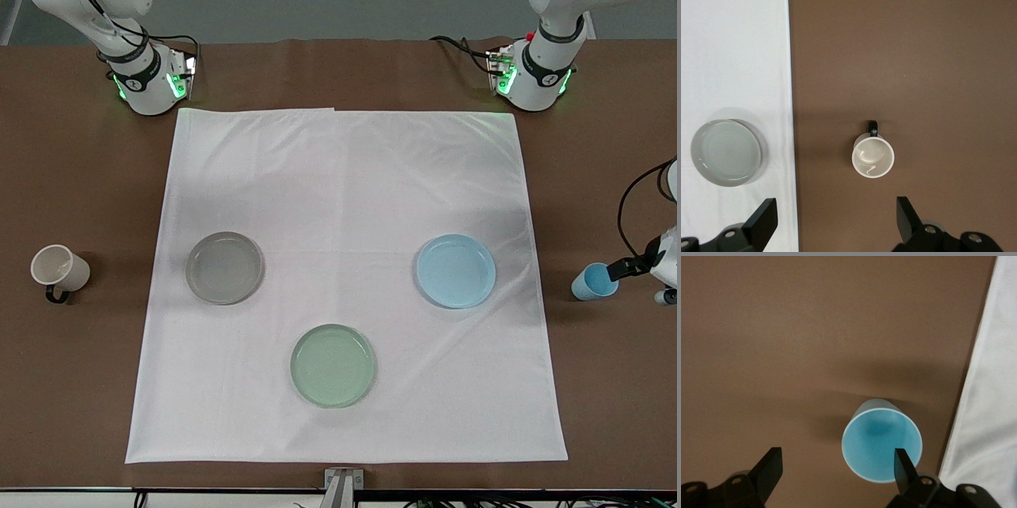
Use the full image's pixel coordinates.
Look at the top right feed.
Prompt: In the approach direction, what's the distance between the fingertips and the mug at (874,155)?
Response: About 14.6 in along the axis.

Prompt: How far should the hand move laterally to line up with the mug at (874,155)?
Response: From here, 3.0 in right.

